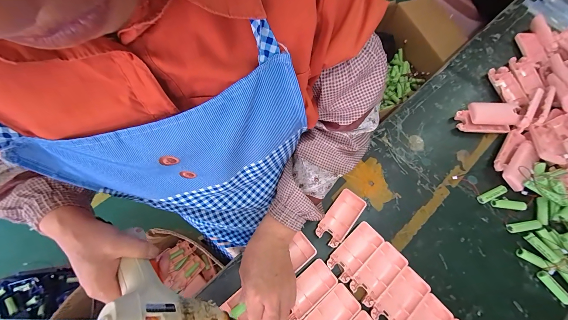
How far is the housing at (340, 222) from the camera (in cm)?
39.4
